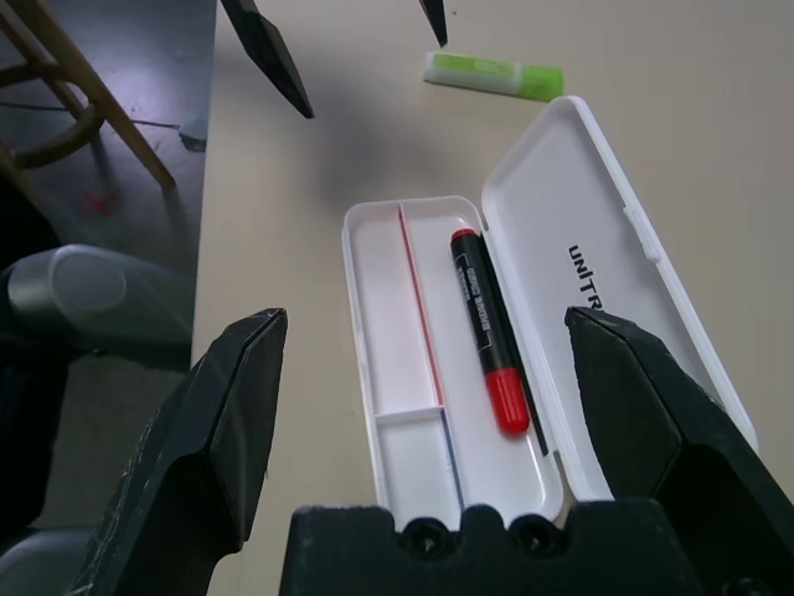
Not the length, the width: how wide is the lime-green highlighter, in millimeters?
26 millimetres
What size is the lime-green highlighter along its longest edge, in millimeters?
107 millimetres
